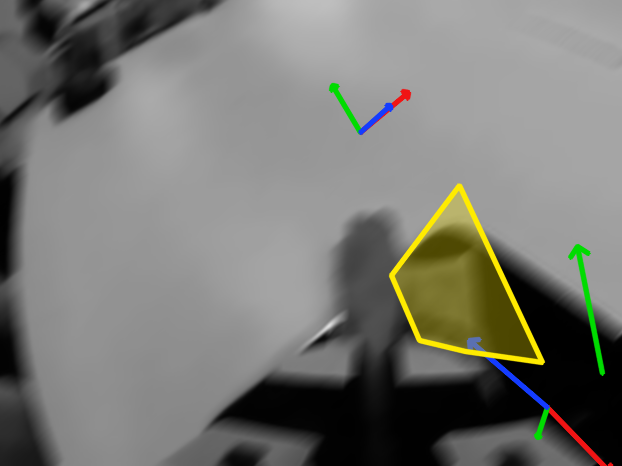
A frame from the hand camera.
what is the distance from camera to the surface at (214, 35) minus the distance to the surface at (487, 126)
0.212 meters

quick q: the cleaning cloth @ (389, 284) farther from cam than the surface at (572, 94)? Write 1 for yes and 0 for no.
0

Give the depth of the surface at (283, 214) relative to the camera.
0.198 meters

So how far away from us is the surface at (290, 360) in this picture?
0.096 meters

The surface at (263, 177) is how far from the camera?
0.220 meters

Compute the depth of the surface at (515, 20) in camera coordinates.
0.310 meters

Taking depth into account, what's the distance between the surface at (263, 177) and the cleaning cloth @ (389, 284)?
0.129 meters

